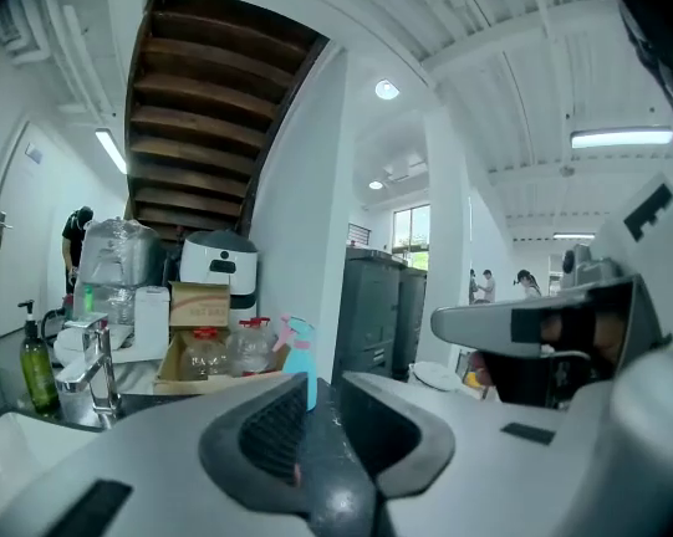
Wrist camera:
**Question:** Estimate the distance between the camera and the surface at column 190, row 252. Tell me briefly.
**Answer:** Approximately 998 mm.

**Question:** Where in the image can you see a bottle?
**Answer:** column 297, row 343

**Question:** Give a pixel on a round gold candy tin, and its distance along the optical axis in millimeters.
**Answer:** I can't spot any round gold candy tin.

